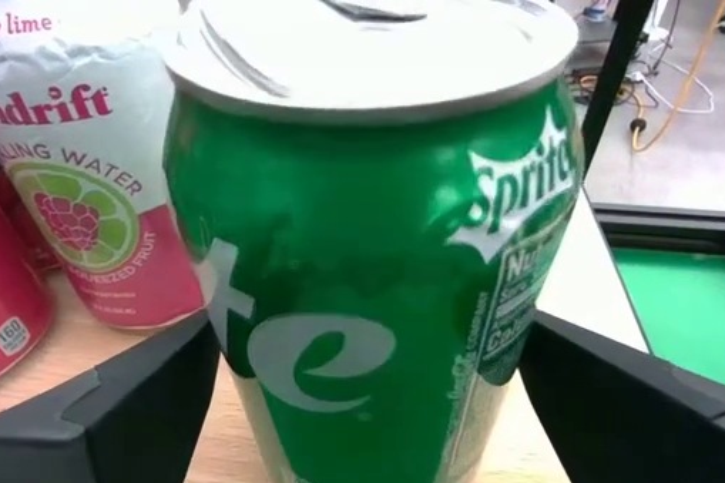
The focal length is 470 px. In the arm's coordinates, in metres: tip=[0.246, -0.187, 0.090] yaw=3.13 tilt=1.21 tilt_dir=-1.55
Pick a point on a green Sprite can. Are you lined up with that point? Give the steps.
Green Sprite can: at (372, 242)
Spot straight below the gripper: (378, 333)
Error right in the picture ≈ -0.002 m
Error up in the picture ≈ -0.025 m, after correcting for the viewing angle (in raw pixels, the point is above the landing spot)
Picture right, in the arm's axes = (cos(yaw), sin(yaw)) = (cos(3.13), sin(3.13)) = (-1.000, 0.012)
Picture up, in the arm's axes = (-sin(yaw), cos(yaw)) = (-0.012, -1.000)
Move = error right · picture right + error up · picture up = -0.002 · (-1.000, 0.012) + (-0.025) · (-0.012, -1.000) = (0.002, 0.025) m
Goal = tip + move = (0.246, -0.187) + (0.002, 0.025) = (0.248, -0.162) m
Length of the move = √(0.002² + 0.025²) = 0.025 m
Lined up (within 0.02 m)? 0.025 ≥ 0.02, so no
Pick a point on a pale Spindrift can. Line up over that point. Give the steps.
Pale Spindrift can: at (80, 157)
Spot straight below the gripper: (378, 333)
Error right in the picture ≈ -0.077 m
Error up in the picture ≈ 0.042 m
Picture right, in the arm's axes = (cos(yaw), sin(yaw)) = (cos(3.13), sin(3.13)) = (-1.000, 0.012)
Picture up, in the arm's axes = (-sin(yaw), cos(yaw)) = (-0.012, -1.000)
Move = error right · picture right + error up · picture up = -0.077 · (-1.000, 0.012) + 0.042 · (-0.012, -1.000) = (0.076, -0.043) m
Goal = tip + move = (0.246, -0.187) + (0.076, -0.043) = (0.322, -0.230) m
Length of the move = √(0.076² + (-0.043)²) = 0.087 m
Lined up already (within 0.02 m)? 0.087 ≥ 0.02, so no
